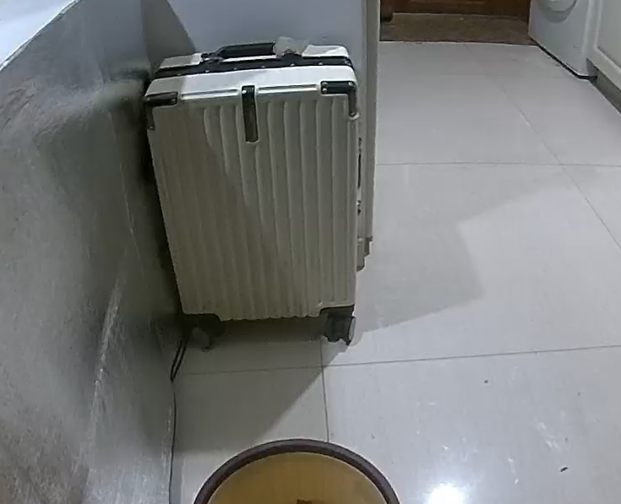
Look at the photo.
Is the distance from the camera to pixel x=209, y=436 greater than the distance to pixel x=522, y=246? Write 1 for yes and 0 for no. 0
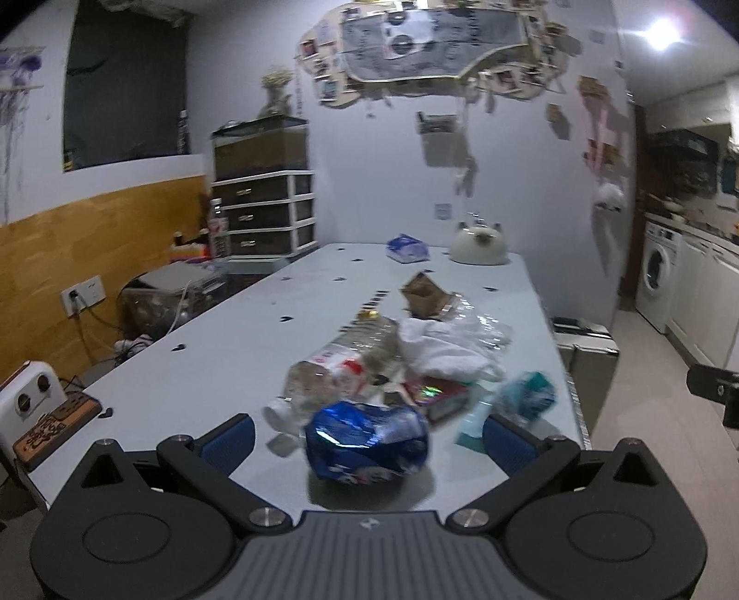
Is the distance from the camera to pixel x=604, y=246 greater than the distance to pixel x=313, y=425? Write 1 for yes and 0 for no. 1
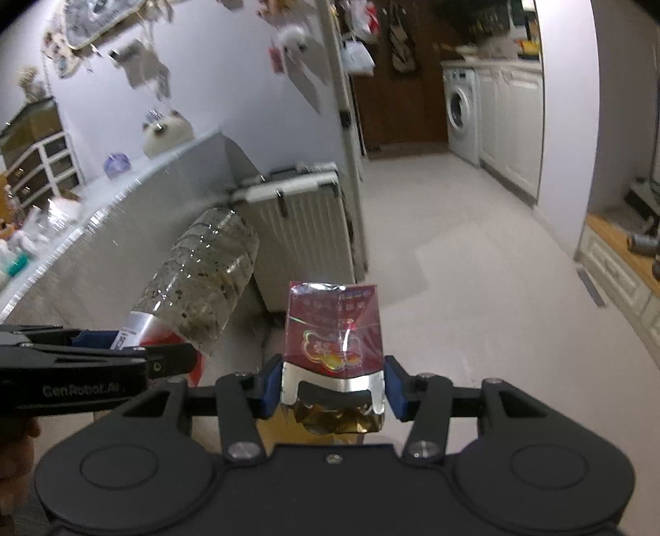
Is the distance from the camera to pixel x=516, y=243 greater than the distance to pixel x=416, y=217? Write 1 for yes and 0 for no. 0
